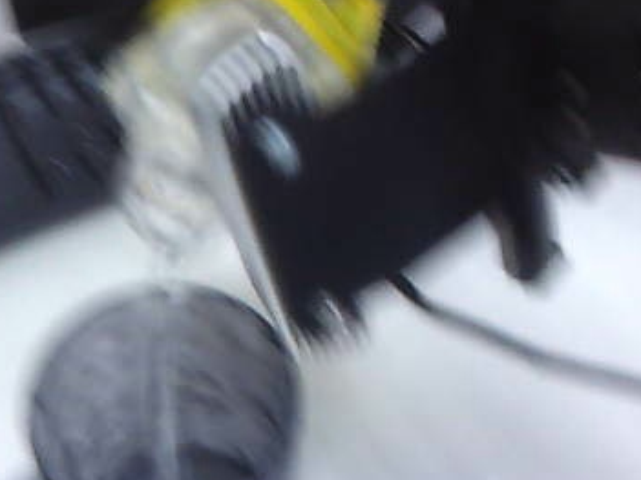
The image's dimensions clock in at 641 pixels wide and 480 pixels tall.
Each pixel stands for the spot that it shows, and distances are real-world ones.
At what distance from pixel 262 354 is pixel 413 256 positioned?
0.085 meters

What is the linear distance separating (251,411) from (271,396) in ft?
0.086

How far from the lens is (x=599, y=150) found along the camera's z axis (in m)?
0.208

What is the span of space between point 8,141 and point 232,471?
21.0 centimetres

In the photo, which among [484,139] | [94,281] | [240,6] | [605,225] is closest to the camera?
[484,139]

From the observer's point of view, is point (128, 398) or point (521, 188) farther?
point (128, 398)

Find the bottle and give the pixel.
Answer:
[241,46]

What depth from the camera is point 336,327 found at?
7.50 inches

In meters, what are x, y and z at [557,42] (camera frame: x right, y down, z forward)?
(0.054, -0.045, 0.194)

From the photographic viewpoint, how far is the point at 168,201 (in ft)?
0.687

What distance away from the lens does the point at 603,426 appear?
0.345 metres

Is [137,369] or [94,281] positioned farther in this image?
[94,281]

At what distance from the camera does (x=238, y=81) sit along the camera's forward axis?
16.4cm

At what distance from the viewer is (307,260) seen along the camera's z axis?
0.594ft

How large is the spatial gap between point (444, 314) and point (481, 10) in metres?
0.210

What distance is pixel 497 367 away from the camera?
0.362m

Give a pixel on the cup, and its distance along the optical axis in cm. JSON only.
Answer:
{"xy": [167, 459], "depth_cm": 32.1}

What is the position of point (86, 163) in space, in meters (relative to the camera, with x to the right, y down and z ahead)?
(-0.117, -0.038, 0.405)

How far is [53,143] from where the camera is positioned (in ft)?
1.359
